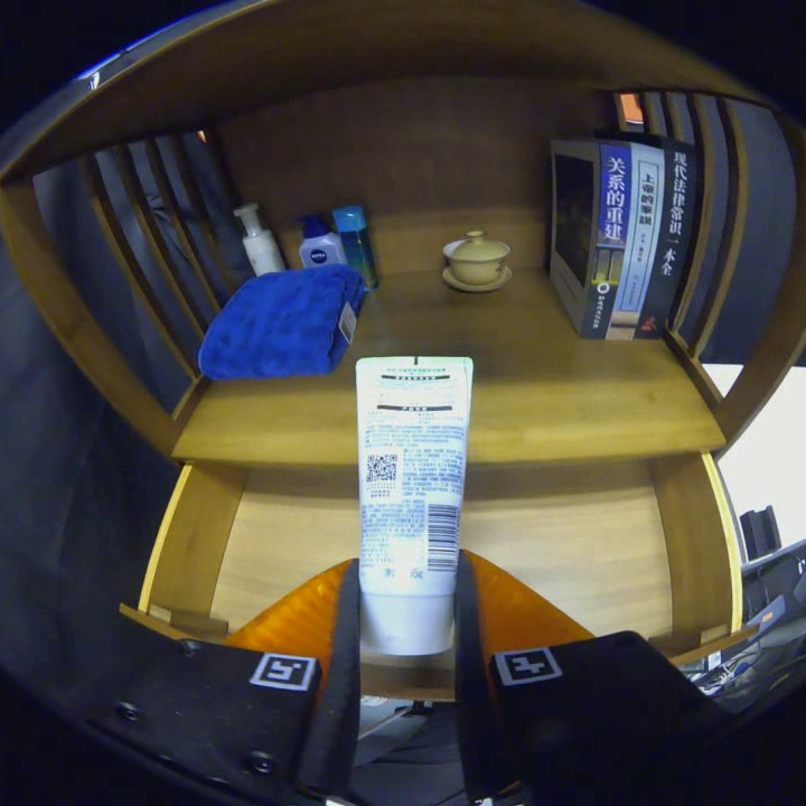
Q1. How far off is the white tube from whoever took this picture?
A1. I'd estimate 0.119 m.

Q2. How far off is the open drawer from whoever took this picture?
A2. I'd estimate 0.324 m.

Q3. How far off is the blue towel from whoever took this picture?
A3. I'd estimate 0.354 m.

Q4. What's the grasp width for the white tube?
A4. Best guess: 0.034 m.

